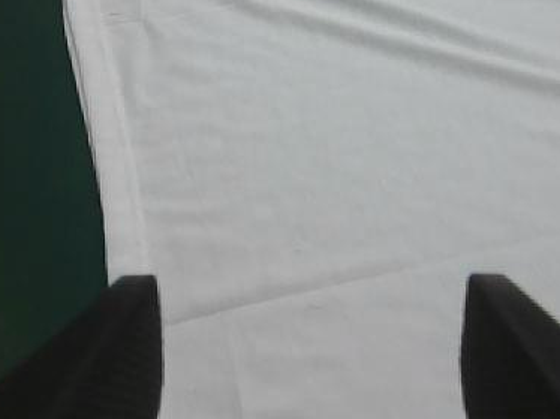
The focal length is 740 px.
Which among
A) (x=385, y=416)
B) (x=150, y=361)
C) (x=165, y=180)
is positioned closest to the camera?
(x=150, y=361)

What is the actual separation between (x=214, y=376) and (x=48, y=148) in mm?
184

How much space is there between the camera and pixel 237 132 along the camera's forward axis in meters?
0.456

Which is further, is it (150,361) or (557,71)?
(557,71)

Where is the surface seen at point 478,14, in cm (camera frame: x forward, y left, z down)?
(51.3, -14.1, -13.9)

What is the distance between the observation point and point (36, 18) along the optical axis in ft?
1.747

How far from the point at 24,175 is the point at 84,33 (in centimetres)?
12.9

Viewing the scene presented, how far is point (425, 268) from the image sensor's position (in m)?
0.391

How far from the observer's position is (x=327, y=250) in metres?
0.401

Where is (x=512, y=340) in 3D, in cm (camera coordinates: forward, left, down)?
(9.5, -2.9, 1.6)

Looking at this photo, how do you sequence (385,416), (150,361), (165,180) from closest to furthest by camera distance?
(150,361), (385,416), (165,180)

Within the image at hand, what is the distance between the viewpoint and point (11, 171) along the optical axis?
44.5cm

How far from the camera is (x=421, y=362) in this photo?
1.183 feet

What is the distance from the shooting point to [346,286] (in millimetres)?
387

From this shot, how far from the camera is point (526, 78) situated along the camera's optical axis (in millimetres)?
471

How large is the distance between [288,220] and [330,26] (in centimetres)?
17.1

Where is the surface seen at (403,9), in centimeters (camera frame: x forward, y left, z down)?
(51.5, -8.8, -14.3)

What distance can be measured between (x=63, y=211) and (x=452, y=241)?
0.216m

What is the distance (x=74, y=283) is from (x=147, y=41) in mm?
194

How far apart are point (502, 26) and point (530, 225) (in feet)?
0.559

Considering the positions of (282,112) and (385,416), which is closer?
(385,416)

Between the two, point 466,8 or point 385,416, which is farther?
point 466,8

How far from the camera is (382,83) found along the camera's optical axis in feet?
1.564
